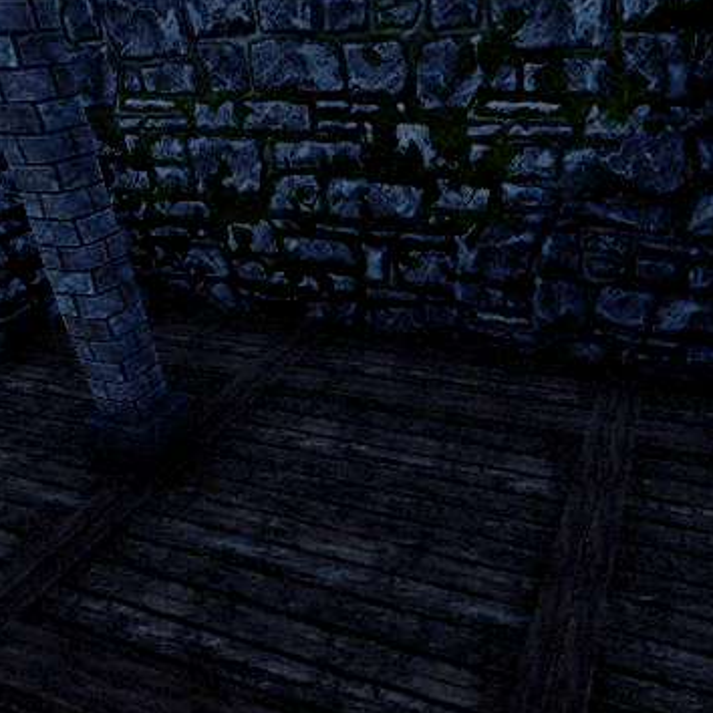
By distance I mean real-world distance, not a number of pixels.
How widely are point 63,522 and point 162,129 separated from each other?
3.96 m

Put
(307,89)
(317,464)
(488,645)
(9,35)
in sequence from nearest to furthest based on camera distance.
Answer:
(488,645) → (9,35) → (317,464) → (307,89)

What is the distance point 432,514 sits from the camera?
157 inches

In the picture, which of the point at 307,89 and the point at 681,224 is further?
the point at 307,89

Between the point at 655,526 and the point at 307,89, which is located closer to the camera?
the point at 655,526

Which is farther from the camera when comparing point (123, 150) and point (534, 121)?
point (123, 150)

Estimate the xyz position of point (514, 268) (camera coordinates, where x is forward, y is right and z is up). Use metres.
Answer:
(5.54, 1.37, 0.72)

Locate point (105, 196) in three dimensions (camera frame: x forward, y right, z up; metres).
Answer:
(4.19, -1.49, 0.93)

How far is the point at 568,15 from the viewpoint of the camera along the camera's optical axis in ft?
15.3

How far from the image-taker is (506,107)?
5.09 metres

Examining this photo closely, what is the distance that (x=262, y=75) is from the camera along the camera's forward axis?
588 cm

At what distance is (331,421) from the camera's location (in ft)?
16.7

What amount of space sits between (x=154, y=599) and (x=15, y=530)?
4.16 ft

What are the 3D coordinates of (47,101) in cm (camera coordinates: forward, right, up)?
(378, -162, 132)

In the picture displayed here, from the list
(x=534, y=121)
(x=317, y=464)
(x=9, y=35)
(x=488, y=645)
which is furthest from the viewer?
(x=534, y=121)

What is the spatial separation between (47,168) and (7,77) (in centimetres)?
45

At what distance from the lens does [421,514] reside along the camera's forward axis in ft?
13.1

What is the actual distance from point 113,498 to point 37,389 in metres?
2.08

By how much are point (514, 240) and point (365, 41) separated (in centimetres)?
193

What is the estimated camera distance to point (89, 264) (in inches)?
162

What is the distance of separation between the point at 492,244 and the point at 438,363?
44.1 inches

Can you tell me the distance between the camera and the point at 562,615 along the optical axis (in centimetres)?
314

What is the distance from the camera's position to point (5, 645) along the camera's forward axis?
11.1 feet
